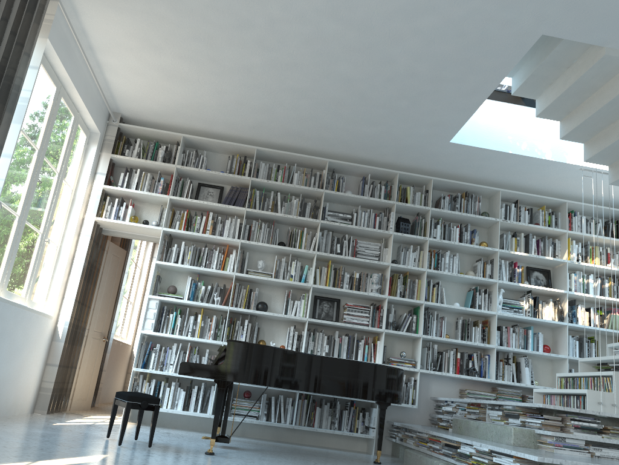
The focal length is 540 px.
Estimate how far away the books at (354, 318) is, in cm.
597.7
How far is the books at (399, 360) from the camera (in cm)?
586.3
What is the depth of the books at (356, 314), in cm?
598.0
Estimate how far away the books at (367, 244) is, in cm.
621.2
